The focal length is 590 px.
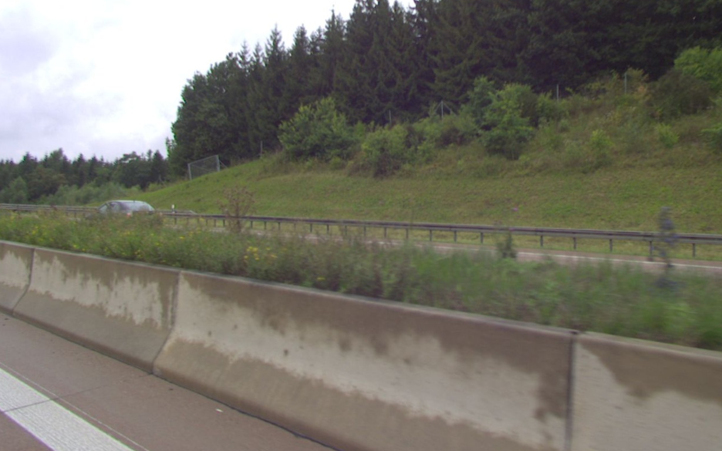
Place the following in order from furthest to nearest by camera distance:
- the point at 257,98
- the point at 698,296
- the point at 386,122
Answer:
the point at 257,98 → the point at 386,122 → the point at 698,296

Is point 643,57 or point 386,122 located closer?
point 643,57

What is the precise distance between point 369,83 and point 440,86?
8.51m

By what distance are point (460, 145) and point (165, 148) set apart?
168 feet

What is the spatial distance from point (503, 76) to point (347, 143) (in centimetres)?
1424

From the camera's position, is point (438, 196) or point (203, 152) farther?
point (203, 152)

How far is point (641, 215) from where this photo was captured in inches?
989

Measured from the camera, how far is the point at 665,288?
3347 mm

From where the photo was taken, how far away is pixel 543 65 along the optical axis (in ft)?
152

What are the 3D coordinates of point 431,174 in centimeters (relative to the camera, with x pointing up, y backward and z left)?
(333, -3866, -470)

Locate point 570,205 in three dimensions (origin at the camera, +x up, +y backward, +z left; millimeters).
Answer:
(950, -28433, -10308)

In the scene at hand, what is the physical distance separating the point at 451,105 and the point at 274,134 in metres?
20.0

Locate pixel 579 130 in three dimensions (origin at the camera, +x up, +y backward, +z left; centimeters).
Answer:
(562, -3457, -1324)

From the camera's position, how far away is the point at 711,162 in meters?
27.3

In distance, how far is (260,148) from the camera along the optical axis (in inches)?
2459

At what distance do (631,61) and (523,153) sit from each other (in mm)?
14629

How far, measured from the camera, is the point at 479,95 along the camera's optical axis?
43.0 meters

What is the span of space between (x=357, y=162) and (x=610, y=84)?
67.4 ft

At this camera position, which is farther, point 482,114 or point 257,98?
point 257,98

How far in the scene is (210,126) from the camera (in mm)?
65559

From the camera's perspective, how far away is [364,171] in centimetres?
4378

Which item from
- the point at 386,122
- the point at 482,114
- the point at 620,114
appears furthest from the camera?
the point at 386,122

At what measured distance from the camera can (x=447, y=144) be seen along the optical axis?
1683 inches
